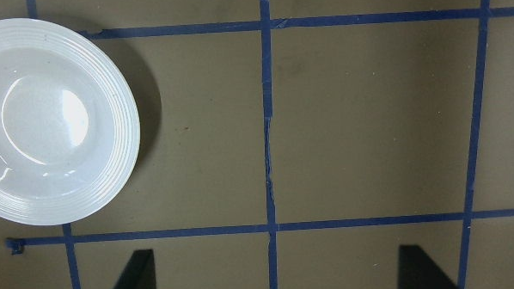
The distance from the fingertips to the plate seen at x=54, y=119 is 36.2 cm.
